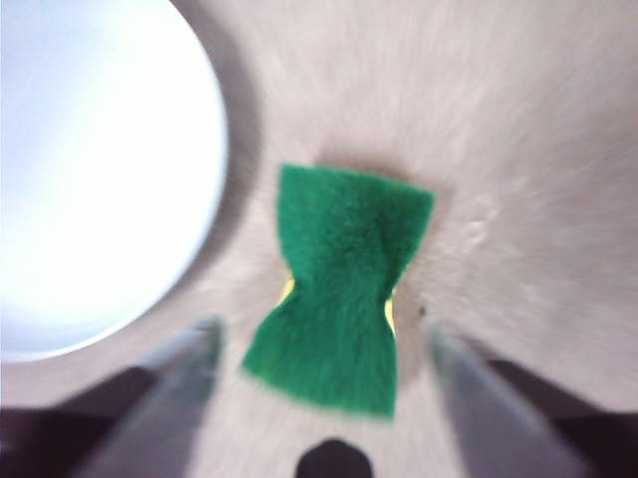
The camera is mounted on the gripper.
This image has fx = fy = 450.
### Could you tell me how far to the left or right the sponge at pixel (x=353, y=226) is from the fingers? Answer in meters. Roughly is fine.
0.01 metres right.

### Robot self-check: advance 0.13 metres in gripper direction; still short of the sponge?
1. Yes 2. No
2.

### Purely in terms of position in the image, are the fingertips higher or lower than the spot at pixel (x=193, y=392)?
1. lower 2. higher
2.

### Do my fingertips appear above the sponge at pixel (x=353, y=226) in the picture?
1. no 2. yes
1.

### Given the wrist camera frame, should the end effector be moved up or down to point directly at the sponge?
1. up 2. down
1.

